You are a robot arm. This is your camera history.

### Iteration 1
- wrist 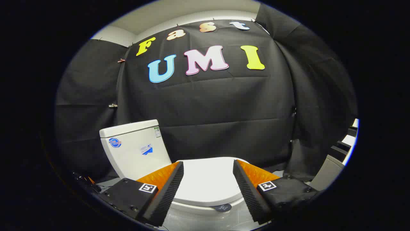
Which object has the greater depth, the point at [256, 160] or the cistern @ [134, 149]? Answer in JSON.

{"result": "point at [256, 160]"}

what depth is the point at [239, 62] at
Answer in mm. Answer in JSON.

{"result_mm": 687}

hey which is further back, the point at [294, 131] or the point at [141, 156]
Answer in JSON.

{"result": "point at [294, 131]"}

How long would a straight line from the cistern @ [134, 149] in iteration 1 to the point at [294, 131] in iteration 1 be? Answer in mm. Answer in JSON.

{"result_mm": 1119}


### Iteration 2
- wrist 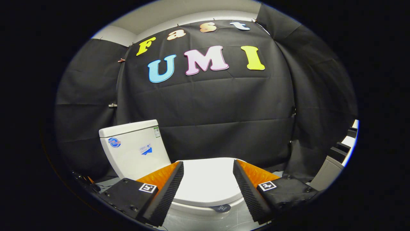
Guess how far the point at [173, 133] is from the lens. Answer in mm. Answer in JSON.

{"result_mm": 827}

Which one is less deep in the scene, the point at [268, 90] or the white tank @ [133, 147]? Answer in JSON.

{"result": "white tank @ [133, 147]"}

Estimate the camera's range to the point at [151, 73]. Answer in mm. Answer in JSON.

{"result_mm": 792}

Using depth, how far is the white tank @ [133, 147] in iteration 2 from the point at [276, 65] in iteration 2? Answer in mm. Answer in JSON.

{"result_mm": 1171}

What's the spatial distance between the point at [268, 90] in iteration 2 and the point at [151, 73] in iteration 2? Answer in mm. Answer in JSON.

{"result_mm": 1035}


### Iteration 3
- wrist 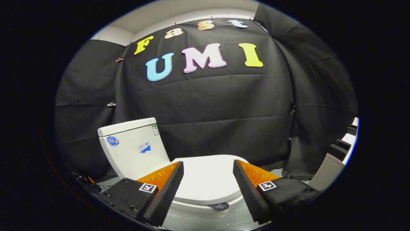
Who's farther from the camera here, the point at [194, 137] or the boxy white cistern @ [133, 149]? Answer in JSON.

{"result": "point at [194, 137]"}

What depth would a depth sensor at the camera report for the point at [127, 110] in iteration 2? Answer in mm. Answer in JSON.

{"result_mm": 880}

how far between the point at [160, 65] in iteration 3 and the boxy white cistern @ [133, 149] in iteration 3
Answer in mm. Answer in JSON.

{"result_mm": 817}


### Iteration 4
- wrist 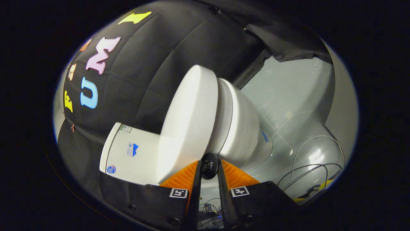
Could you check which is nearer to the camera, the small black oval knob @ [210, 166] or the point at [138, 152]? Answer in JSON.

{"result": "small black oval knob @ [210, 166]"}

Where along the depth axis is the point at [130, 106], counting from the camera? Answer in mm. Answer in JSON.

{"result_mm": 616}


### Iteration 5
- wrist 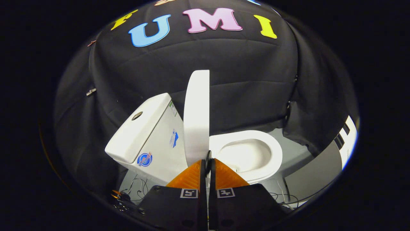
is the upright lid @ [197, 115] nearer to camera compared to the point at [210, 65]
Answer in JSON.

{"result": true}

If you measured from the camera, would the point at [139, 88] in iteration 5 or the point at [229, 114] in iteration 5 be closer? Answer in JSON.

{"result": "point at [139, 88] in iteration 5"}

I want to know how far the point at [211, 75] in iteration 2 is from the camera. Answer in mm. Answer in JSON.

{"result_mm": 732}

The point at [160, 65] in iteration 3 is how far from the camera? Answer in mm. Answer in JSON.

{"result_mm": 755}

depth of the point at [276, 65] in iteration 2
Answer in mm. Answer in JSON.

{"result_mm": 636}

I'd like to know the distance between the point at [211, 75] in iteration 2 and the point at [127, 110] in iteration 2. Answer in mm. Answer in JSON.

{"result_mm": 947}

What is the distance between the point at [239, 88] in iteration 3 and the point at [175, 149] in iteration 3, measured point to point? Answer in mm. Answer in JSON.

{"result_mm": 761}

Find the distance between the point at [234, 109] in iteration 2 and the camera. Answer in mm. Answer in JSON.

{"result_mm": 739}

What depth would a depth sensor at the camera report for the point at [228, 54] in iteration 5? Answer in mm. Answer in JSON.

{"result_mm": 519}

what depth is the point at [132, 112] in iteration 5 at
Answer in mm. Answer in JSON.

{"result_mm": 699}

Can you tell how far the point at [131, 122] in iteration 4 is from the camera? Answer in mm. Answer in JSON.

{"result_mm": 701}

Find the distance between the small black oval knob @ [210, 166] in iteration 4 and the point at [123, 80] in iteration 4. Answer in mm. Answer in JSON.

{"result_mm": 755}

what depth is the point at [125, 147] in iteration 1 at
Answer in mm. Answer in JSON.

{"result_mm": 322}

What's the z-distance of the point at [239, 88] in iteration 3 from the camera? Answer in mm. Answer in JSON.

{"result_mm": 710}

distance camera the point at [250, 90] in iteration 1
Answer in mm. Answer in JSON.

{"result_mm": 704}

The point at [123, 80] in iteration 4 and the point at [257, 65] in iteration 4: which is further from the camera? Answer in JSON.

{"result": "point at [257, 65] in iteration 4"}

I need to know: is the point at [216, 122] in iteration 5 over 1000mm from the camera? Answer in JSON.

{"result": false}

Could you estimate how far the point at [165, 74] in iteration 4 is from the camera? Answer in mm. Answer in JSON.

{"result_mm": 552}

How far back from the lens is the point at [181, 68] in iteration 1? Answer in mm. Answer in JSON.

{"result_mm": 756}

